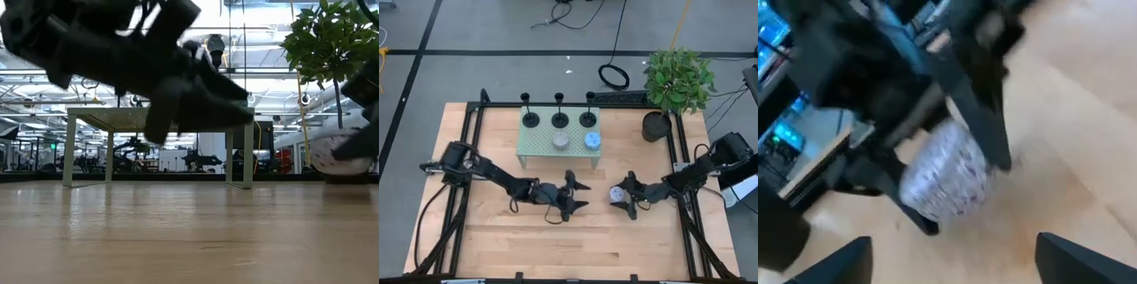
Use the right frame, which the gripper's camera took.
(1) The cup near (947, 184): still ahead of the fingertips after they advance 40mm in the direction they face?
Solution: Yes
